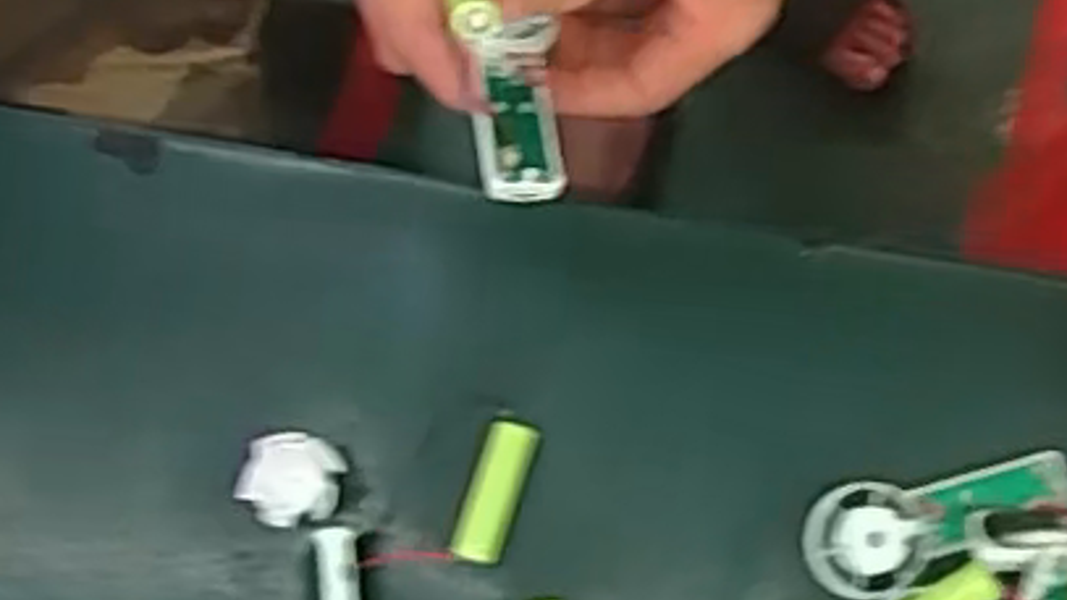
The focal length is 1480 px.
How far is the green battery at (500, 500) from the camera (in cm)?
54.1
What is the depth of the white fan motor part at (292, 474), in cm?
54.1
